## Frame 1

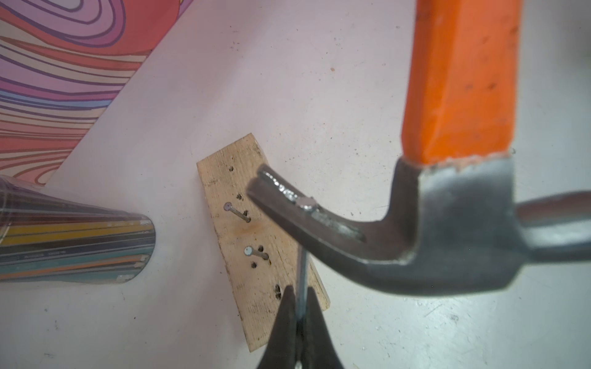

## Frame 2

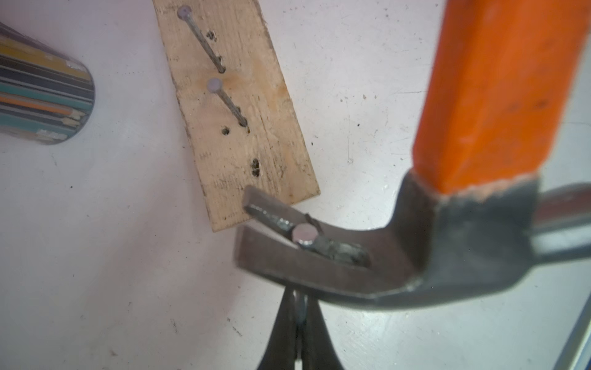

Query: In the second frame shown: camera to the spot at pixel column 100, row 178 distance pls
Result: approx. 193 millimetres
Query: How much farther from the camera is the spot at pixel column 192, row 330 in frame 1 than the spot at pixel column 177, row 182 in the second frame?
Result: 42 millimetres
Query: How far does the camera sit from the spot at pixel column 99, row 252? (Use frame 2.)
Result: approx. 187 millimetres
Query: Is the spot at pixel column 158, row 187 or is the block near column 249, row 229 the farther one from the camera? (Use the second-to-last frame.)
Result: the spot at pixel column 158, row 187
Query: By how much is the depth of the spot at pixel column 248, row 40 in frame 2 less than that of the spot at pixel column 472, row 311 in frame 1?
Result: 40 millimetres
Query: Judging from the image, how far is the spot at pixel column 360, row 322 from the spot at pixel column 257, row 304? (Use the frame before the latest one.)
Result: approx. 104 millimetres
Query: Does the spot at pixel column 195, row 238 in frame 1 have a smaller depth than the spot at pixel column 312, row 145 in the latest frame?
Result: no
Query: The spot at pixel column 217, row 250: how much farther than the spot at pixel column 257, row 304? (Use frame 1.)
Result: approx. 63 millimetres
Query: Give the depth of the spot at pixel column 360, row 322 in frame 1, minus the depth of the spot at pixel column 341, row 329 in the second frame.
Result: 39 millimetres
